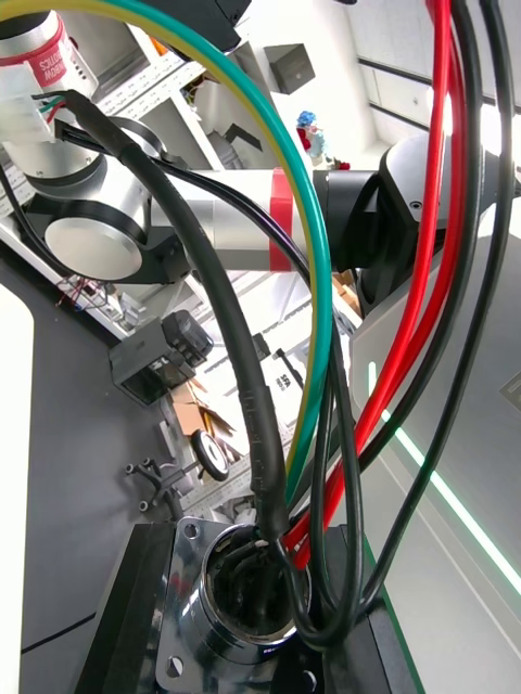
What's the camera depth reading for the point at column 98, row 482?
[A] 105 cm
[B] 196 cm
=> [B] 196 cm
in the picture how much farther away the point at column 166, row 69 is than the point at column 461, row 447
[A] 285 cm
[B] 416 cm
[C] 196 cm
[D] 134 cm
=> [C] 196 cm
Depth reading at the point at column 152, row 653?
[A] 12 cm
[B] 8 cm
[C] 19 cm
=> [B] 8 cm
